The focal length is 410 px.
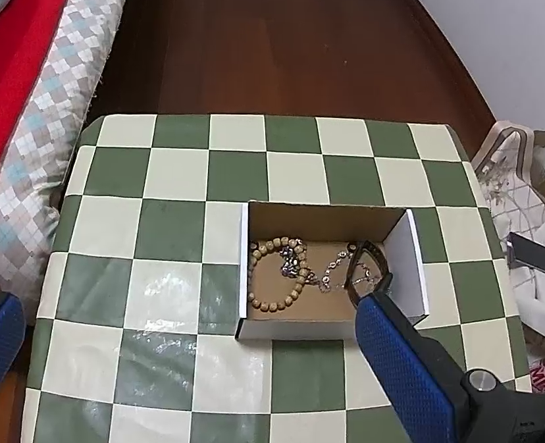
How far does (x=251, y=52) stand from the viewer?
1.343m

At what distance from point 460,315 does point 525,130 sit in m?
0.638

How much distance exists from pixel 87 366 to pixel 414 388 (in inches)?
14.21

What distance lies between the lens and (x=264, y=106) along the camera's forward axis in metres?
1.209

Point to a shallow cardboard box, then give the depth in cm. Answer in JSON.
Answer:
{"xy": [412, 263], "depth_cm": 40.0}

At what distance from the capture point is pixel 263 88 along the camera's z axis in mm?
1247

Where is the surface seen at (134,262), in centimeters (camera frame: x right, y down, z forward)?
(-14.9, 4.7, 42.3)

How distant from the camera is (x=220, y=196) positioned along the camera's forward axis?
482mm

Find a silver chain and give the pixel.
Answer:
[324,283]

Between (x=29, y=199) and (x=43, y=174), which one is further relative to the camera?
(x=43, y=174)

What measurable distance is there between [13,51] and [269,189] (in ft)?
1.548

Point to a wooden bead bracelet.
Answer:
(273, 276)

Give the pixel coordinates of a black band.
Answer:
(369,266)

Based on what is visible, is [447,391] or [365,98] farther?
[365,98]

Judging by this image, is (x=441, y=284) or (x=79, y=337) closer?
(x=79, y=337)

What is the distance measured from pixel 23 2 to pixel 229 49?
838 millimetres

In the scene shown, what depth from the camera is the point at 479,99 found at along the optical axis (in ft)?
4.201

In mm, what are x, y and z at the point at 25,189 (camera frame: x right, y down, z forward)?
(-306, -35, 436)

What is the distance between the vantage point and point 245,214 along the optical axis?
15.33 inches

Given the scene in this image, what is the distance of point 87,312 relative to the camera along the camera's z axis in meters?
0.384

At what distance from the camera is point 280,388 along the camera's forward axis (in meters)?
0.380
